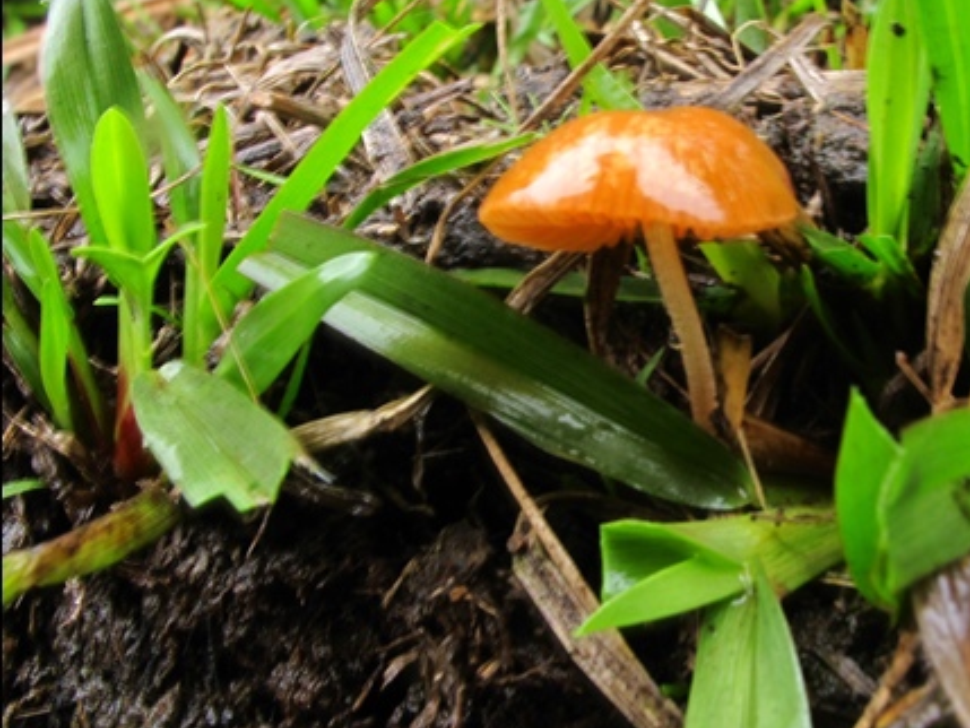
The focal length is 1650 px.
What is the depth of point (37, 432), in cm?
15.5
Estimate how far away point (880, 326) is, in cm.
15.8
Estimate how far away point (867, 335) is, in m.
0.16
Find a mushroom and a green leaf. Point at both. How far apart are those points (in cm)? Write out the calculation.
Mushroom: pixel (650, 200), depth ≈ 13.3 cm
Green leaf: pixel (512, 369), depth ≈ 15.1 cm
Offset across the image ≈ 2.0 cm
Depth offset = 15.1 - 13.3 = 1.8 cm
Distance = sqrt(offset across the image^2 + depth offset^2) = sqrt(2.0^2 + 1.8^2) = 2.7 cm
